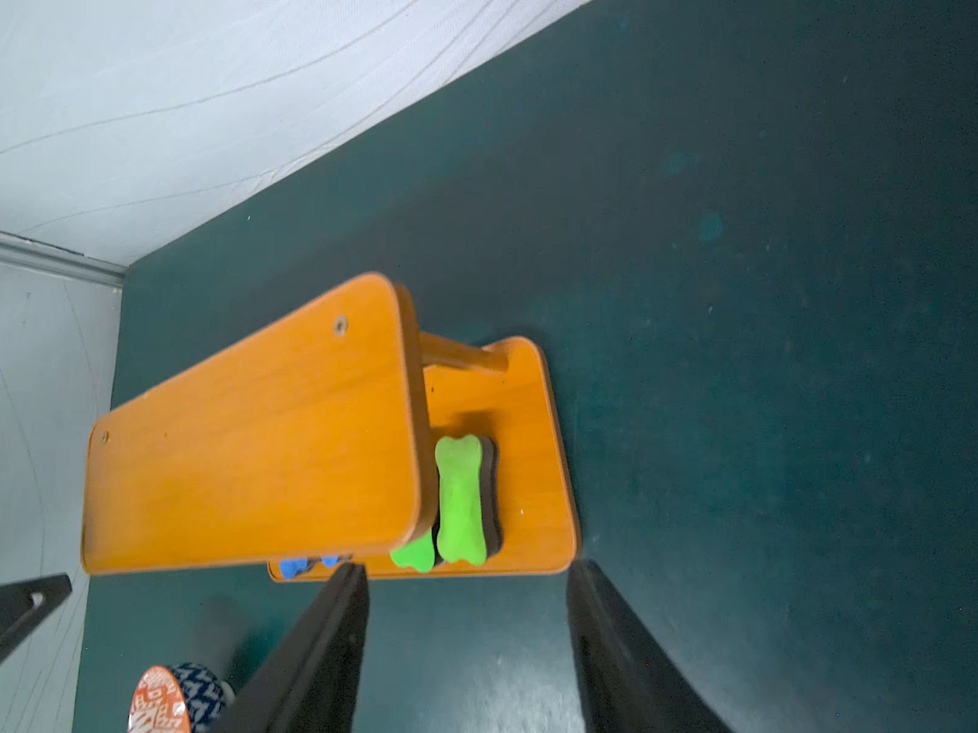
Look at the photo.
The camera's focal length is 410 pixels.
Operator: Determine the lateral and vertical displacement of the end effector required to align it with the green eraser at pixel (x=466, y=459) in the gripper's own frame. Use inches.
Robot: In the gripper's frame, pointing the fingers straight at the green eraser at pixel (x=466, y=459) calls for a shift of 0.1 inches right and 3.2 inches down.
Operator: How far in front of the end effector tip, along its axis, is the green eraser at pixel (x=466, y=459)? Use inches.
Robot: Projected onto the approach axis, the distance from the fingertips to the green eraser at pixel (x=466, y=459) comes to 5.7 inches.
